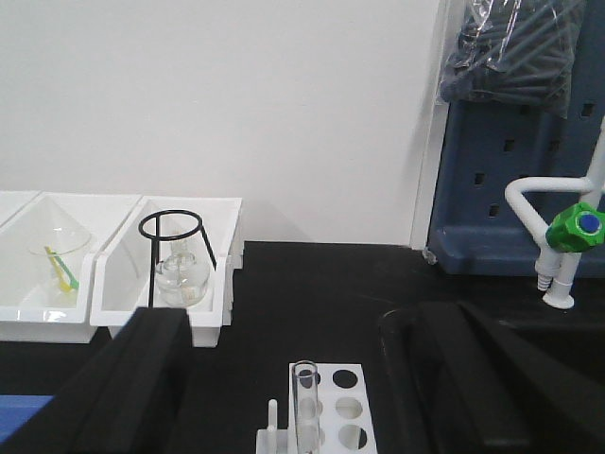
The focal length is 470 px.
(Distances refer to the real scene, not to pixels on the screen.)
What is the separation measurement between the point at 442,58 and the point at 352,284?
1.171 feet

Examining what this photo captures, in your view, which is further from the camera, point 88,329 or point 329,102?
point 329,102

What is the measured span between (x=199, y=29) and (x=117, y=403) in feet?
2.22

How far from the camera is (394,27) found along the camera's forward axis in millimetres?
668

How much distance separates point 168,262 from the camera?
0.61 meters

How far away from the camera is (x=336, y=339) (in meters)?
0.61

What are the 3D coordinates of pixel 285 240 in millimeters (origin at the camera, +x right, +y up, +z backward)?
(-27, -49, -828)

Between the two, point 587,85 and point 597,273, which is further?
point 597,273

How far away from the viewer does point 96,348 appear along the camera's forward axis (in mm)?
585

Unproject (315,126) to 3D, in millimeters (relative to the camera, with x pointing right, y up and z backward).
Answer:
(22, 137, -734)

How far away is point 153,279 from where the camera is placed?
595mm

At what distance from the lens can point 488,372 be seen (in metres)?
0.09

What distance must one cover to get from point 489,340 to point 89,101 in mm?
755

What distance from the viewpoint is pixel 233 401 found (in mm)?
519

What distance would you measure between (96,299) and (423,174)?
51.0 cm

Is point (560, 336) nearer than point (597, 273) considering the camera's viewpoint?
Yes

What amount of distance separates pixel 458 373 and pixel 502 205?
73.2 cm

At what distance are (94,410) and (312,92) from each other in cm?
67.6

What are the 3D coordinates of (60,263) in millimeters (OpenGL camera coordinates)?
(-312, -65, -610)

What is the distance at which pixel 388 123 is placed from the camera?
73.0 cm

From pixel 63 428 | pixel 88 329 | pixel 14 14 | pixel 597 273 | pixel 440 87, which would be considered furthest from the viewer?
pixel 597 273

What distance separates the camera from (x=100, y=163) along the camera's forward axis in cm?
76.9

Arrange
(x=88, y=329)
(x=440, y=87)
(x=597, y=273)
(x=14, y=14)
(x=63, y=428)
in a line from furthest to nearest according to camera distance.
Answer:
(x=597, y=273) > (x=14, y=14) > (x=440, y=87) > (x=88, y=329) > (x=63, y=428)
